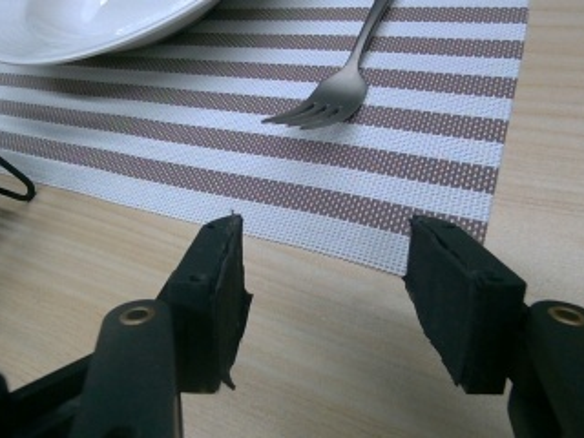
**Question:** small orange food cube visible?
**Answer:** no

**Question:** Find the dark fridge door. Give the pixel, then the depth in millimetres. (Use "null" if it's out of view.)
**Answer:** null

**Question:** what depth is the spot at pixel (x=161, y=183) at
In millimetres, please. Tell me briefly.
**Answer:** The spot at pixel (x=161, y=183) sits about 177 millimeters away.

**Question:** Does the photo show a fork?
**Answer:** yes

